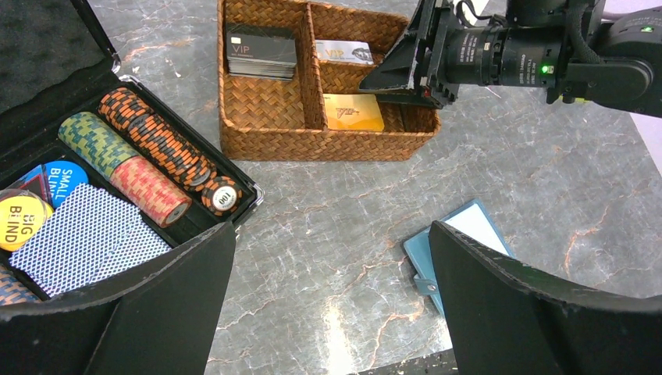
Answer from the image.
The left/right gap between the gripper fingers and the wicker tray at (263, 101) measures 93 millimetres to the left.
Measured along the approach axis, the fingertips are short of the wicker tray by 290 millimetres.
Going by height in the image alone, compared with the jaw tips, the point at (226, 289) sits lower.
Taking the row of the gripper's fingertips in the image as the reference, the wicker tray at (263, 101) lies above it.
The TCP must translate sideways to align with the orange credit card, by 25 millimetres to the right.
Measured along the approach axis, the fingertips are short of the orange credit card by 292 millimetres.
